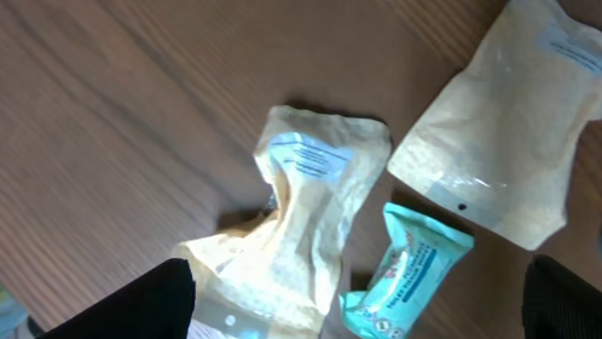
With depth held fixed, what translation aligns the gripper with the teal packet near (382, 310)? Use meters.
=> 0.039 to the right, 0.193 down
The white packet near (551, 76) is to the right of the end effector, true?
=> Yes.
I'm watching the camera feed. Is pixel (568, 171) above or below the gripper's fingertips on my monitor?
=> Above.
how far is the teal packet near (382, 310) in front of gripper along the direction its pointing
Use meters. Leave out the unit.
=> 0.157
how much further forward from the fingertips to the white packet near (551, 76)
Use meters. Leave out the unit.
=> 0.245
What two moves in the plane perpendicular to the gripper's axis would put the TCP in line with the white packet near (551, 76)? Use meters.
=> 0.180 to the right, 0.022 down
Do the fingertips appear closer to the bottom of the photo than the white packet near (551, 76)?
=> Yes.
